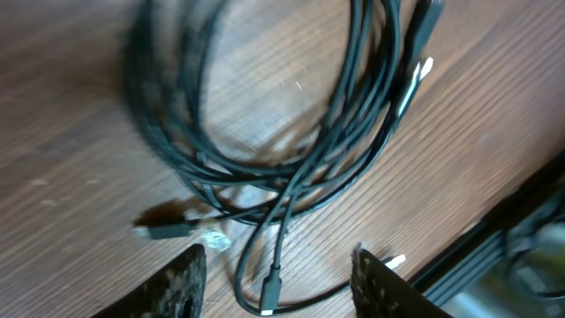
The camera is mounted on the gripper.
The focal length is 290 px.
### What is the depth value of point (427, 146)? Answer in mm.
223

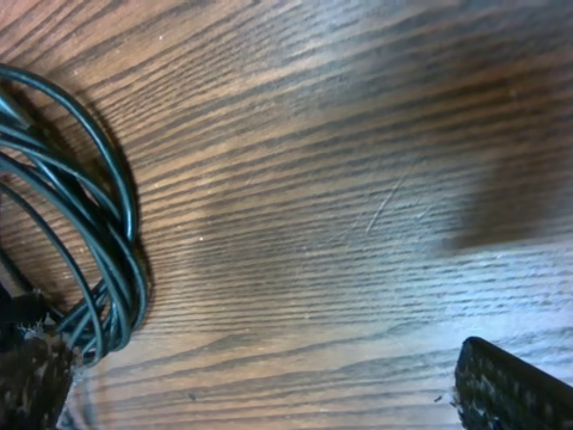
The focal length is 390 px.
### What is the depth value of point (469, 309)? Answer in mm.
125

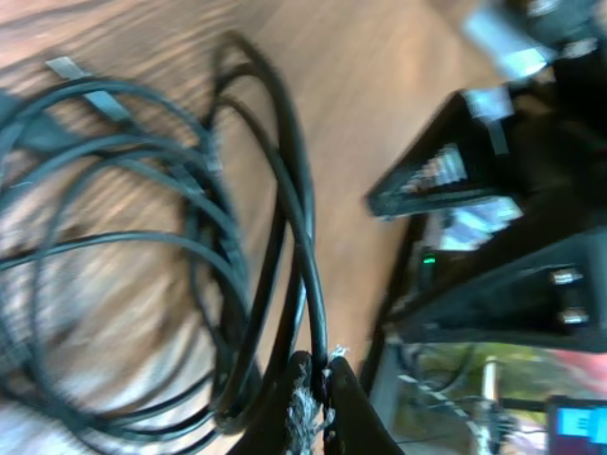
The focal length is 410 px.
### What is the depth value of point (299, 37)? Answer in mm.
279

